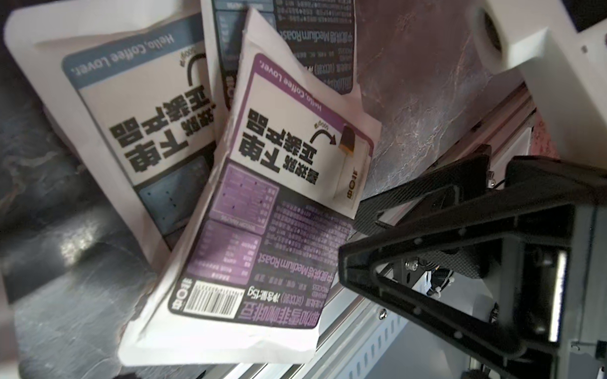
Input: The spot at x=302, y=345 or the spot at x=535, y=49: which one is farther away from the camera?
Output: The spot at x=302, y=345.
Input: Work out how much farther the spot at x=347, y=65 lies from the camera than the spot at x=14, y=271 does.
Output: About 61 mm.
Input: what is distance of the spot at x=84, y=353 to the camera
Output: About 133 mm.
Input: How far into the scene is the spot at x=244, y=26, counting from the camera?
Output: About 125 mm.
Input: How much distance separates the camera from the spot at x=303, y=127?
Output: About 141 mm.
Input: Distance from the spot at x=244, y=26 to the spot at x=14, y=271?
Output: About 113 mm.
